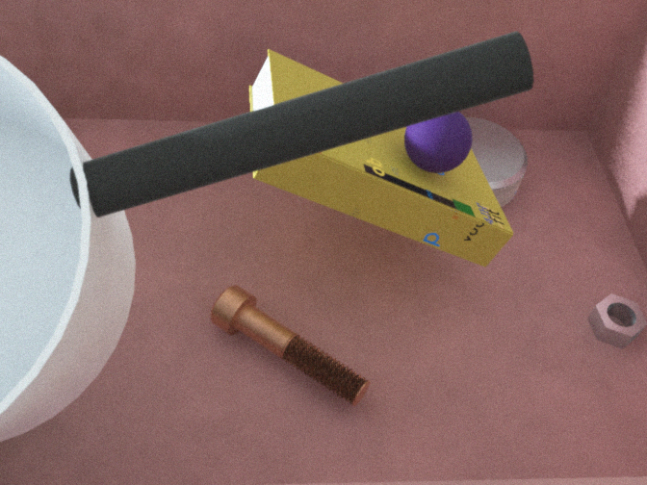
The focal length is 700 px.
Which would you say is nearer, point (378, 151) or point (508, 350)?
point (378, 151)

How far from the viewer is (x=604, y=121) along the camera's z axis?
24.44 inches

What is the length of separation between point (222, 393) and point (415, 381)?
129mm

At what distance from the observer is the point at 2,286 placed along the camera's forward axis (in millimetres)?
337

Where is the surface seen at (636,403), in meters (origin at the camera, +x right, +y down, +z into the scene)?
(0.213, 0.109, 0.476)

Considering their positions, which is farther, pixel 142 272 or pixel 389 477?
pixel 142 272

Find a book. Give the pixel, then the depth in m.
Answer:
(385, 179), 0.416 m

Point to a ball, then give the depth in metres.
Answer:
(439, 142), 0.426 metres

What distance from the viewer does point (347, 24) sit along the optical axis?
1.804 ft

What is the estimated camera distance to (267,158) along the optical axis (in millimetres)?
256

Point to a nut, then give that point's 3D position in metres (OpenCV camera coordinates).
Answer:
(622, 313), at (0.219, 0.052, 0.514)

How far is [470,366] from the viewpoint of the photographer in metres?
0.484

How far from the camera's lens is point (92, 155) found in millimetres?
581

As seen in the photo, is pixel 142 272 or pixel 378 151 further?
pixel 142 272

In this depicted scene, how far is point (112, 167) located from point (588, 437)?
1.169 feet

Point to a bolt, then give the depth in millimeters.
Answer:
(285, 344), 455 millimeters

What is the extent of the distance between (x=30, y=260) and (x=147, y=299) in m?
0.160

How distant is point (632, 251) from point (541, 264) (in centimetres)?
8.0

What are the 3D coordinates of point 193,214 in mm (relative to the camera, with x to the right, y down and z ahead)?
(-103, -22, 550)

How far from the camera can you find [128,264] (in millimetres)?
329

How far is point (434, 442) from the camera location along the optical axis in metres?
0.446
